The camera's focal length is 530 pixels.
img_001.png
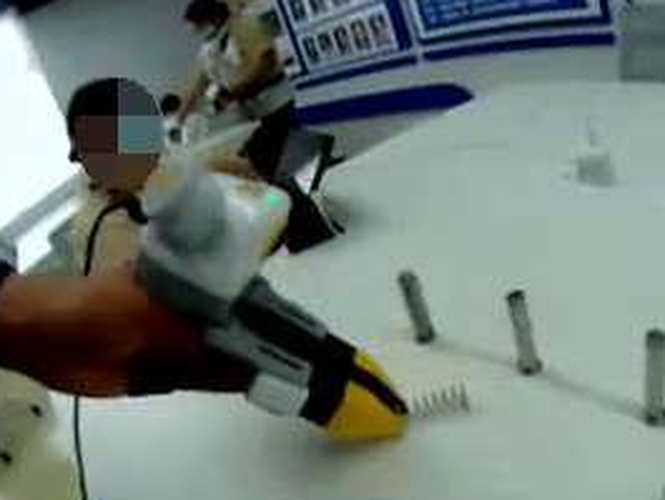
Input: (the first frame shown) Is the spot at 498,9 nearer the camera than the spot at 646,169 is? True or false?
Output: False.
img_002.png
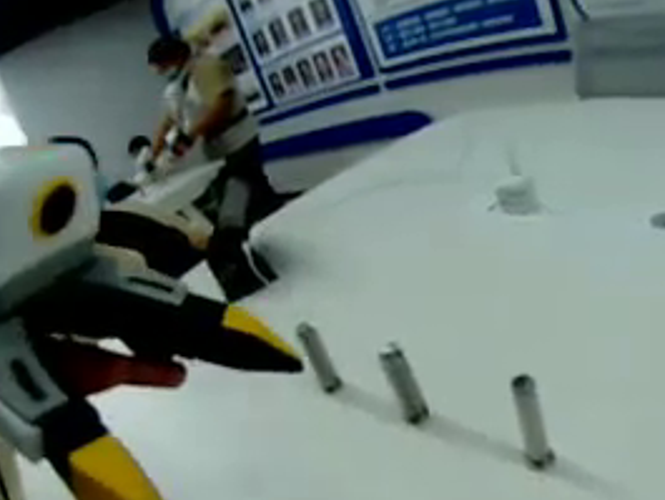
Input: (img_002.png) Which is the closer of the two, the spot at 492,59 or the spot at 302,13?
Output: spot at 492,59
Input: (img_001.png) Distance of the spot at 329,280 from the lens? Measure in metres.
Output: 0.55
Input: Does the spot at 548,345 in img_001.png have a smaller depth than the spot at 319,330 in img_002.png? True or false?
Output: True.
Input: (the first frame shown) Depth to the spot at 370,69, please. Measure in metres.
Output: 3.33
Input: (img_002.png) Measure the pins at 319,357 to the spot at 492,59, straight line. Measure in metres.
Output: 2.39
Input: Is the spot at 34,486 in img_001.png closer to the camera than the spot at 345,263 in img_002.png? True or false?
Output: False.
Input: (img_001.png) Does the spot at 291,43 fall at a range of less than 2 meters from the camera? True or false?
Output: False.
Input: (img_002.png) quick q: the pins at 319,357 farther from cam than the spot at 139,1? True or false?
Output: False.
